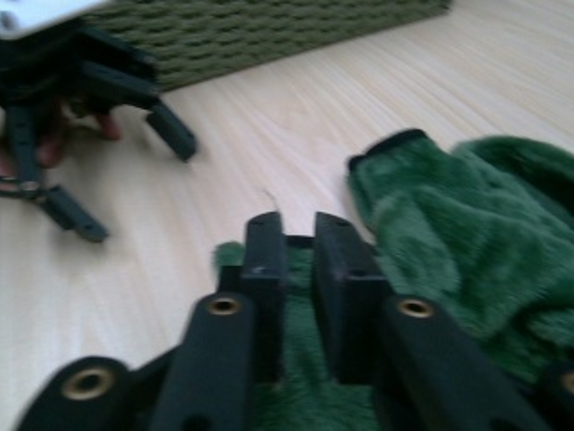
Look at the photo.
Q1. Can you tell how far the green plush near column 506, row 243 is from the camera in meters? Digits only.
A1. 0.172

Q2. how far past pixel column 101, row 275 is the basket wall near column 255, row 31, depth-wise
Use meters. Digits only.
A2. 0.112

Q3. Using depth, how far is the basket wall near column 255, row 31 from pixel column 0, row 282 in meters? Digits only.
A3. 0.265

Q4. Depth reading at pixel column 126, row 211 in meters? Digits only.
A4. 0.246

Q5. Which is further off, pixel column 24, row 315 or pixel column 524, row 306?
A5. pixel column 24, row 315

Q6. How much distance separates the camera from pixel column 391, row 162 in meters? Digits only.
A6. 0.224

